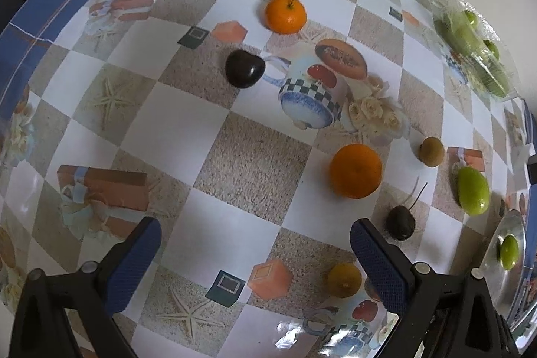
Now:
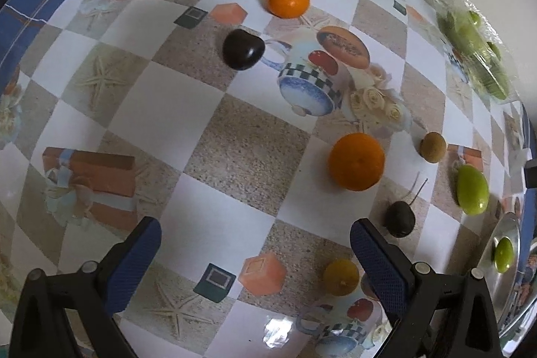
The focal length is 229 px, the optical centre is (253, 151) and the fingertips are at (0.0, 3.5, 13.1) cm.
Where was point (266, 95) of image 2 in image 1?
[268, 111]
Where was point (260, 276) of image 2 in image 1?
[267, 281]
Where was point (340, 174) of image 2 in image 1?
[340, 183]
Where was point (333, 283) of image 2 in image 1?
[336, 285]
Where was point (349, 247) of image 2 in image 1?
[351, 250]
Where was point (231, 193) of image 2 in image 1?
[239, 204]
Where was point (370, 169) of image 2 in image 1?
[367, 178]
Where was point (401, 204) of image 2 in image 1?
[401, 209]
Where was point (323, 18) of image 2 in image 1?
[320, 31]
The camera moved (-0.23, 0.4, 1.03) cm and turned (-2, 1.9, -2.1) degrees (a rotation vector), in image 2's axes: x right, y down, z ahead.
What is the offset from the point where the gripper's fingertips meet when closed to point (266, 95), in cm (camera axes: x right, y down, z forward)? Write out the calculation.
Match in image 1: (268, 111)
Lens distortion: small
Without the rotation = (268, 111) rotated by (2, -1.9, 2.1) degrees = (262, 103)
Shift in y = 103 - 95 = 8 px, too small to triangulate
Estimated depth: about 15.8 cm
Right of the camera = (x - centre x) * depth / focal length = (266 - 253) * 15.8 / 229 = 0.9 cm
Down from the camera = (y - centre y) * depth / focal length = (95 - 151) * 15.8 / 229 = -3.9 cm
From the fingertips = (right, down, depth) - fingertips = (0.9, -3.9, 15.8) - (0.0, 3.5, 13.1) = (0.9, -7.4, 2.7) cm
Between the fingers? no
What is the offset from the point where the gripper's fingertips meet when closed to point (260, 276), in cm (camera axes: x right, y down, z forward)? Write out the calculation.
Match in image 1: (267, 281)
Lens distortion: too large to triangulate
Estimated depth: about 13.4 cm
Right of the camera: about 0.4 cm
Down from the camera: about 8.2 cm
From the fingertips = (right, down, depth) - fingertips = (0.4, 8.2, 13.4) - (0.0, 3.5, 13.1) = (0.4, 4.7, 0.3) cm
Between the fingers? no
